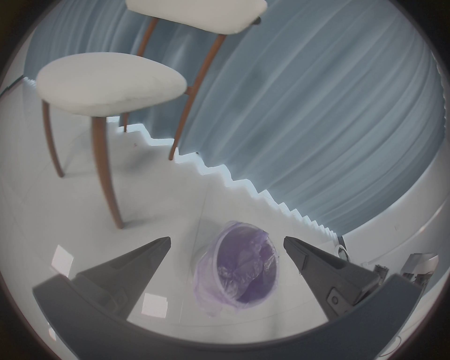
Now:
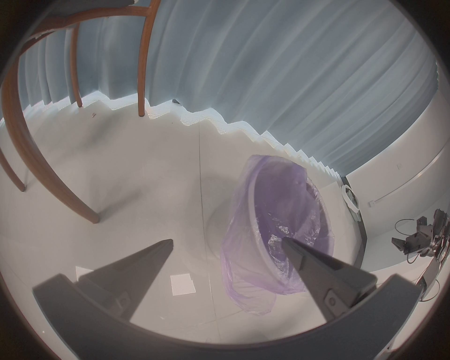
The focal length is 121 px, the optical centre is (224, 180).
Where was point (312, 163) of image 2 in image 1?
[305, 222]
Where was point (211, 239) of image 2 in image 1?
[194, 265]
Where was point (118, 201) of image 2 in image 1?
[140, 219]
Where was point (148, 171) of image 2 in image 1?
[165, 205]
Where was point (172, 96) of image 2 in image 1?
[196, 150]
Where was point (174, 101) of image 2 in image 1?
[196, 153]
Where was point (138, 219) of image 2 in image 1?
[150, 235]
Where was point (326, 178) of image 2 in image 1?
[320, 236]
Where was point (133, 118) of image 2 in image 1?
[163, 159]
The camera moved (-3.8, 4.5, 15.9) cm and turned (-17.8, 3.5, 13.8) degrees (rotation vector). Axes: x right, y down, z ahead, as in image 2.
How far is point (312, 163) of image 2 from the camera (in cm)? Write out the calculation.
Same point in image 1: (305, 222)
Lens distortion: too large to triangulate
Depth: about 102.4 cm
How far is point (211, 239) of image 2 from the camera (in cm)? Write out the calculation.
Same point in image 1: (194, 265)
Lens distortion: too large to triangulate
Depth: about 32.6 cm
